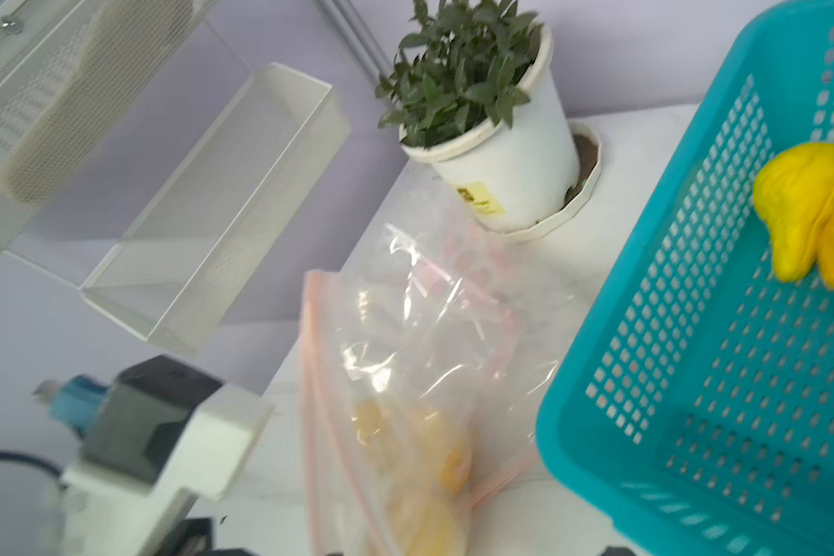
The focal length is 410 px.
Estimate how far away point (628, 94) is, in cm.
50.3
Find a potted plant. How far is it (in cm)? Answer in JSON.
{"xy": [474, 111], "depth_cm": 34.0}
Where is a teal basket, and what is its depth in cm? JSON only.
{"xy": [826, 451], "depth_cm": 25.1}
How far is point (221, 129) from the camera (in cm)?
52.0
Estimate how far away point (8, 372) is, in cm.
45.5
